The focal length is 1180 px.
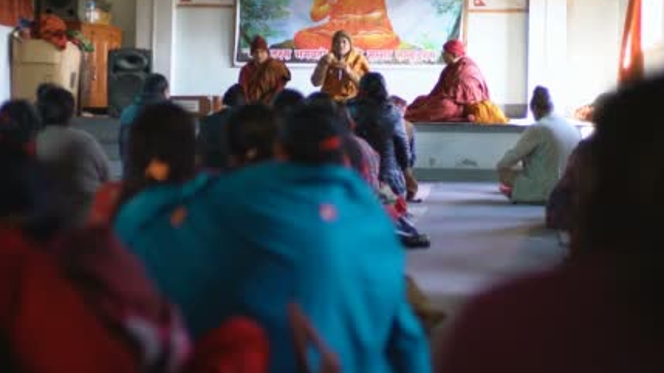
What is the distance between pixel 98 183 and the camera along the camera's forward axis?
4.20 meters

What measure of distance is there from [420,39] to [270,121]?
9.65m

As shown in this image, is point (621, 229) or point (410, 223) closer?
point (621, 229)

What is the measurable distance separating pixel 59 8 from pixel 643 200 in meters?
10.3

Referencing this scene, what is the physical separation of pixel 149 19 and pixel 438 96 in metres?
3.85

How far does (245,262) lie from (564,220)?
11.2ft

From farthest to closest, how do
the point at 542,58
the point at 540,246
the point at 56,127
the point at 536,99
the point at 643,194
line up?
the point at 542,58 → the point at 536,99 → the point at 540,246 → the point at 56,127 → the point at 643,194

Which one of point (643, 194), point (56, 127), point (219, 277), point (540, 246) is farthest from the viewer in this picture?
point (540, 246)

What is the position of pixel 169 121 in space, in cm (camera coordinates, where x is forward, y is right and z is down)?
(259, -36, -14)

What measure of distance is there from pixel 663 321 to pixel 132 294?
683 millimetres

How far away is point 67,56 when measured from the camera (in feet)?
36.1

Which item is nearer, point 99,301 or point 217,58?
point 99,301

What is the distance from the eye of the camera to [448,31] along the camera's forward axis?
12.5m

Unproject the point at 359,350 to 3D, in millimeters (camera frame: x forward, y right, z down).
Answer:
(2332, 55, 324)

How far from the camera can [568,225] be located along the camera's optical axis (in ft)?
15.3

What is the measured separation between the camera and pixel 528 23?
40.7 feet

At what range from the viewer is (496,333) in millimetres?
1068

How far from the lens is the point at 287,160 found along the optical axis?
245 centimetres

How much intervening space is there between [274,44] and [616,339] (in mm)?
11810

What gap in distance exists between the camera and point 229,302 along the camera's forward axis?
2188 mm

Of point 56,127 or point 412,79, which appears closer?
point 56,127

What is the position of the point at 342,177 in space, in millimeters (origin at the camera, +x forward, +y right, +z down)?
(2340, 22, -18)

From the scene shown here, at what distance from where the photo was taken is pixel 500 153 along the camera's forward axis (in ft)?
32.7
